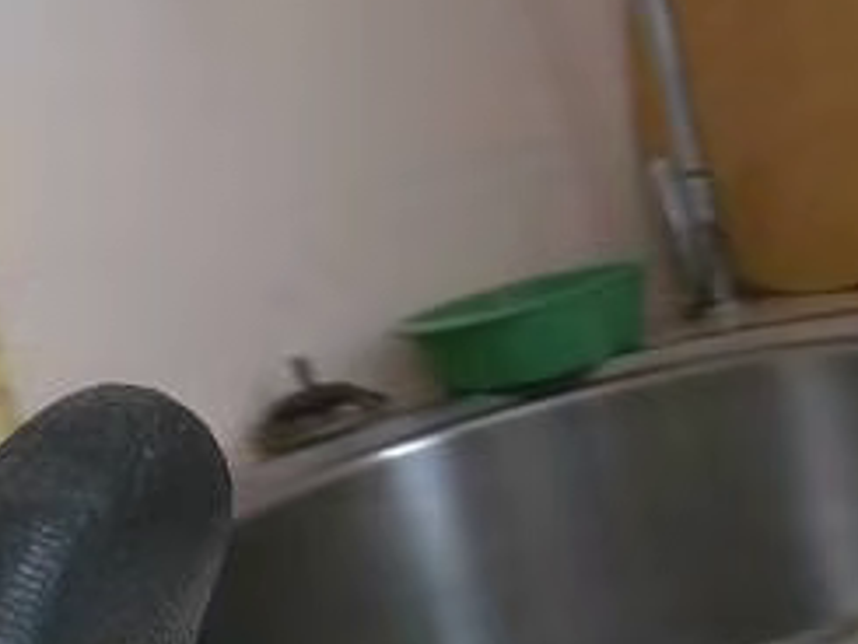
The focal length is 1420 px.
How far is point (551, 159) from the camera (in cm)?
84.7
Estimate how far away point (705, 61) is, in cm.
81.8
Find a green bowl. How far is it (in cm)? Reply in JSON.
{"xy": [541, 330], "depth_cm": 70.2}
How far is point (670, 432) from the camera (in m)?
0.68
